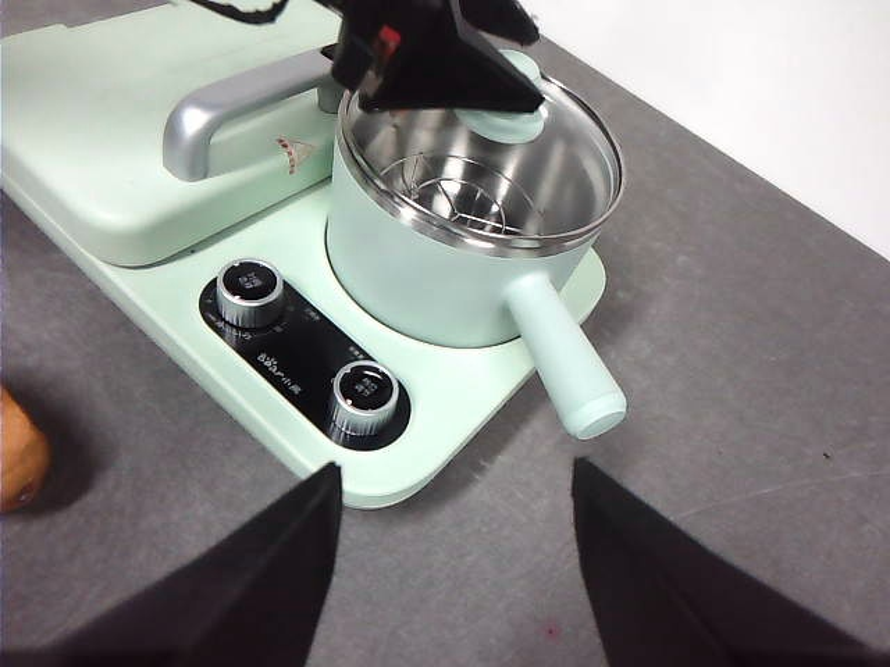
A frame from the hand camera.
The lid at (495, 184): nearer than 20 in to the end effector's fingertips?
Yes.
